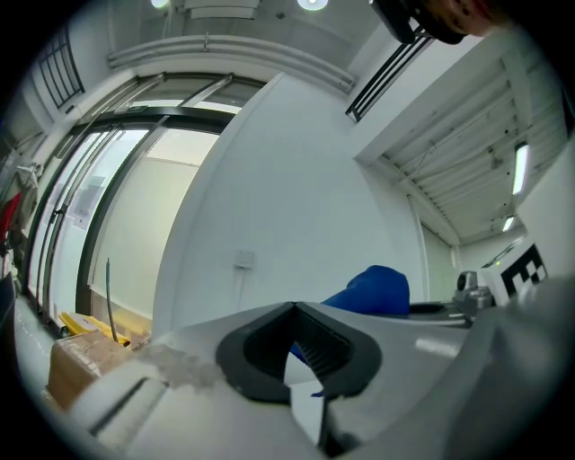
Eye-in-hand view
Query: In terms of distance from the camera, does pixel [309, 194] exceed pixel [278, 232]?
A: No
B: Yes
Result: B
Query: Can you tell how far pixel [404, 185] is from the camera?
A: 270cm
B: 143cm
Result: B
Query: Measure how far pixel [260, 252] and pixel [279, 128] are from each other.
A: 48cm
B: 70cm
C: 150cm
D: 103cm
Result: D
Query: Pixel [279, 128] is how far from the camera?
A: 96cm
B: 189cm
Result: A
